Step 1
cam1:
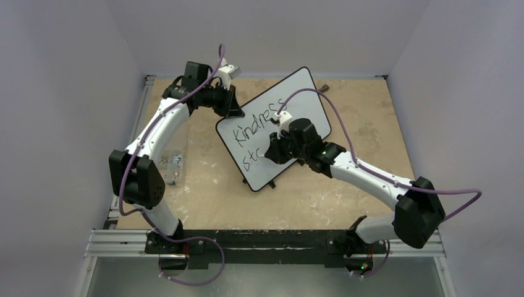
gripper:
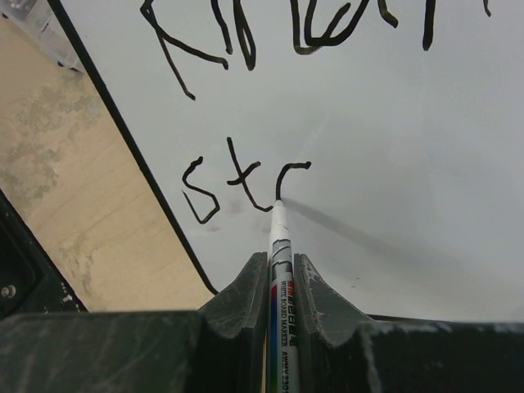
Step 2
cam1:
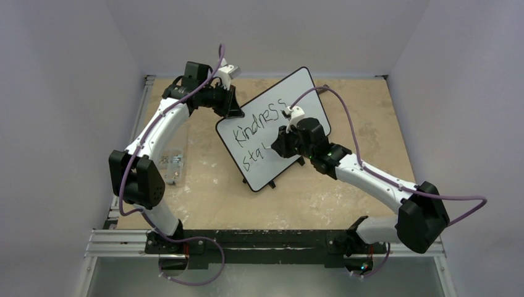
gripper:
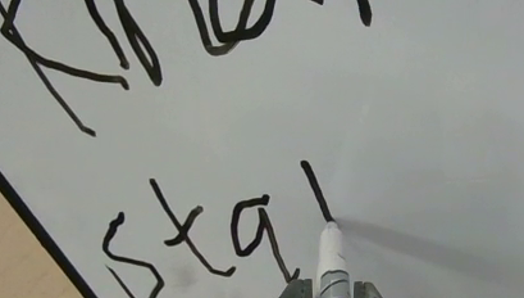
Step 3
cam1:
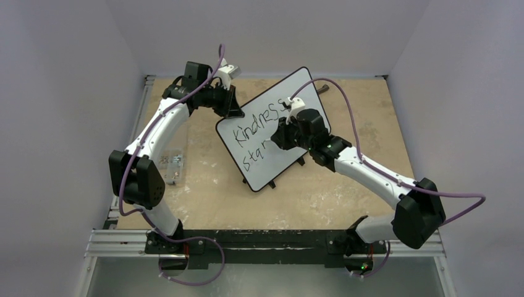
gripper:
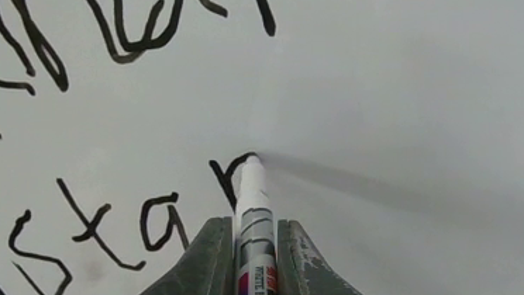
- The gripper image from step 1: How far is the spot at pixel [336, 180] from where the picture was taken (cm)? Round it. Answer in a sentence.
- The estimated depth of the spot at pixel [336, 180] from the camera is 18 centimetres.
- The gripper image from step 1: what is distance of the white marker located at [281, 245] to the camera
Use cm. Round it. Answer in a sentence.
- From where the picture was taken, the white marker located at [281, 245] is about 14 centimetres away.
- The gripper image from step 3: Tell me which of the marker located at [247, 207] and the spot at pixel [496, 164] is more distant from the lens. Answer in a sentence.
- Measured from the camera, the farther of the marker located at [247, 207] and the spot at pixel [496, 164] is the spot at pixel [496, 164].
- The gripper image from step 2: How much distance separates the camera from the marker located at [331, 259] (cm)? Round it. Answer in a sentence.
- From the lens, the marker located at [331, 259] is about 16 centimetres away.
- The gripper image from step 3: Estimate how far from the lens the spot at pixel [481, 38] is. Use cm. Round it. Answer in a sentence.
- Measured from the camera, the spot at pixel [481, 38] is 17 centimetres away.
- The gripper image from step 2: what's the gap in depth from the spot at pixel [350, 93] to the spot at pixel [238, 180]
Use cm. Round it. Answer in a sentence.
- The depth offset of the spot at pixel [238, 180] relative to the spot at pixel [350, 93] is 3 centimetres.
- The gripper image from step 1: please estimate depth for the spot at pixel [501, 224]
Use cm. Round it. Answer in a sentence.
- The image puts the spot at pixel [501, 224] at a depth of 16 centimetres.
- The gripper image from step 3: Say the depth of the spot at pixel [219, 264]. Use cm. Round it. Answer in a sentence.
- The distance from the camera to the spot at pixel [219, 264] is 11 centimetres.
